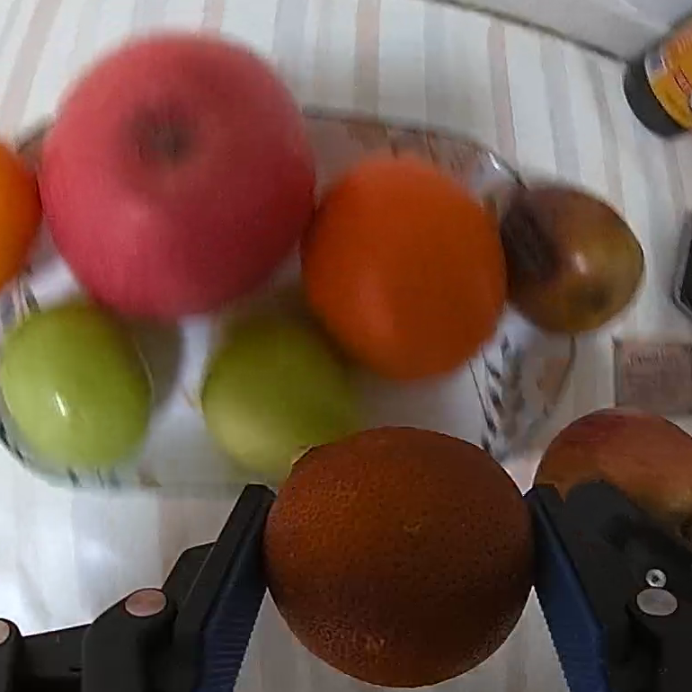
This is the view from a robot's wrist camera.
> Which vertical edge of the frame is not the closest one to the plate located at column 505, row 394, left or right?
left
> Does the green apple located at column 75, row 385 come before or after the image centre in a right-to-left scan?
after
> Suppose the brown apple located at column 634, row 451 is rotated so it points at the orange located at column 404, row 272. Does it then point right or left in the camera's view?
left
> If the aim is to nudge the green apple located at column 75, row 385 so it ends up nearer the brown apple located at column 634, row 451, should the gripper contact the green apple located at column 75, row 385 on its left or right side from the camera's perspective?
left
